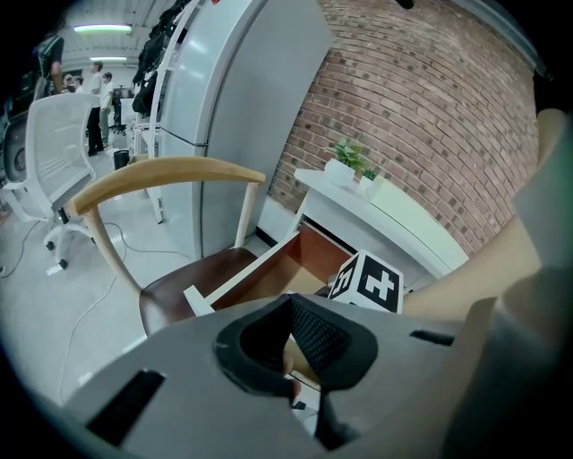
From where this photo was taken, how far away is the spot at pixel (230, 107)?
35.9 cm.
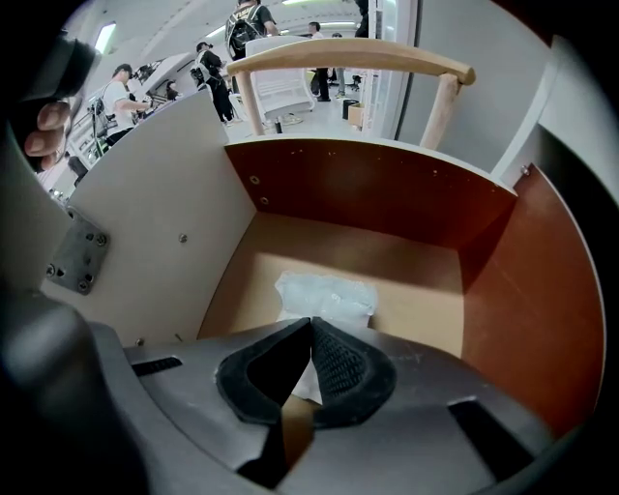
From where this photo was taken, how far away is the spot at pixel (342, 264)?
15.0 cm.
